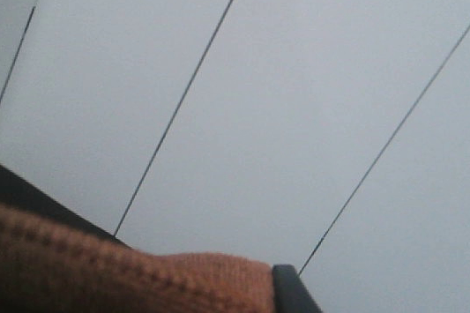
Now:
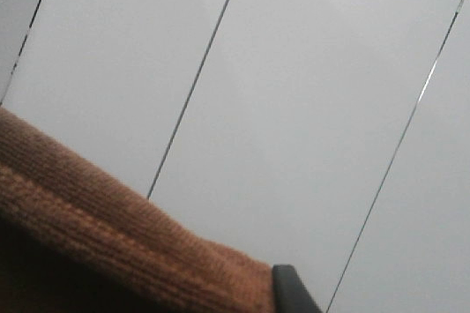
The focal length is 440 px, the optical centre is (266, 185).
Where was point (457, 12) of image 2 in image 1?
out of view
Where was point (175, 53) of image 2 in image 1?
out of view
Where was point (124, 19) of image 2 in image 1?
out of view
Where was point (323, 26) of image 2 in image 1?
out of view
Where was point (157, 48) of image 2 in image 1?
out of view
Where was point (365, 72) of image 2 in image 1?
out of view
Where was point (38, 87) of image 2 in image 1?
out of view
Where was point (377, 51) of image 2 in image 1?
out of view
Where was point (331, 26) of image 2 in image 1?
out of view
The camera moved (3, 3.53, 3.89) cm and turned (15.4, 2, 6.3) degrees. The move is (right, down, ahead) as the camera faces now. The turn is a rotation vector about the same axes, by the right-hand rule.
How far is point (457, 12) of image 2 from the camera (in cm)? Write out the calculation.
In image 1: out of view, so can't triangulate
Depth by eye ≈ 69.2 cm
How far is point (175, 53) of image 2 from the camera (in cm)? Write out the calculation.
In image 1: out of view, so can't triangulate
Depth by eye ≈ 75.6 cm
